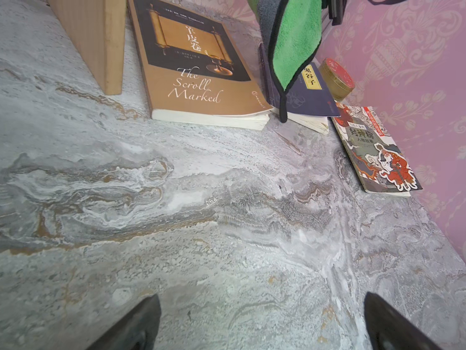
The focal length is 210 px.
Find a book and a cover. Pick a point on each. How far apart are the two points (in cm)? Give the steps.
Book: pixel (202, 88), depth ≈ 25.9 cm
Cover: pixel (384, 172), depth ≈ 43.0 cm
Offset across the image ≈ 33.4 cm
Depth offset = 43.0 - 25.9 = 17.1 cm
Distance = √(offset across the image² + depth offset²) = √(33.4² + 17.1²) = 37.5 cm
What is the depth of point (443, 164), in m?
0.500
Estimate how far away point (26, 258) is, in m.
0.124
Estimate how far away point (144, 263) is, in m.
0.154
